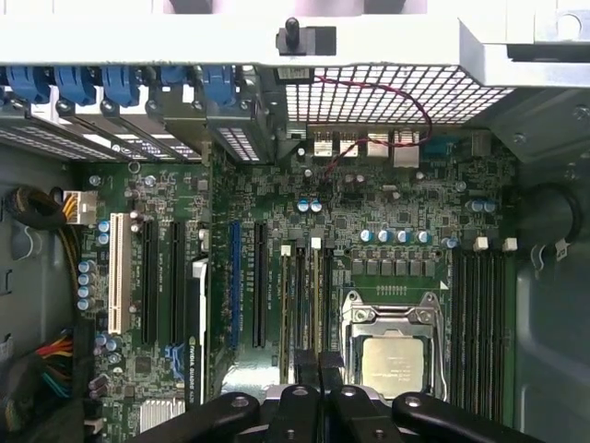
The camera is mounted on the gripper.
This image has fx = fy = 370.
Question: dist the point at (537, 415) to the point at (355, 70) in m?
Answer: 0.253m

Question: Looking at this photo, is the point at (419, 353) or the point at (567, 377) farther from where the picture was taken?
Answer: the point at (419, 353)

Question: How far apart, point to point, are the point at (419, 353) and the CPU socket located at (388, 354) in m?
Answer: 0.022m

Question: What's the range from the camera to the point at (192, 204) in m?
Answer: 0.270m

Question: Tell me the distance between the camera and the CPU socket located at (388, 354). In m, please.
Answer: 0.259m

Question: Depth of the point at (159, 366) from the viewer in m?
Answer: 0.269m

